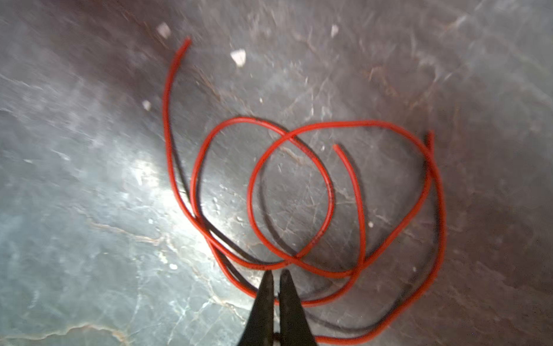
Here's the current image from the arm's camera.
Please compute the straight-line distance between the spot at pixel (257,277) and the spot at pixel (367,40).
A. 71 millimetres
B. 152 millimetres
B

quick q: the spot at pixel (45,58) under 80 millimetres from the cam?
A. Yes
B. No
B

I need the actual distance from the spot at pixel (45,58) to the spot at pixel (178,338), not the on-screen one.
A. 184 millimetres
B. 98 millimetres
A

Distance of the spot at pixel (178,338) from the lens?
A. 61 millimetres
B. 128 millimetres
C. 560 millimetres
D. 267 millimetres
B

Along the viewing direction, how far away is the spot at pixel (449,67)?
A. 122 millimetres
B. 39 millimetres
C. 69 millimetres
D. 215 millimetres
A

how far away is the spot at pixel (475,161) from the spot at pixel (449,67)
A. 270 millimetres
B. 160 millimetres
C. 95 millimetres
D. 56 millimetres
D

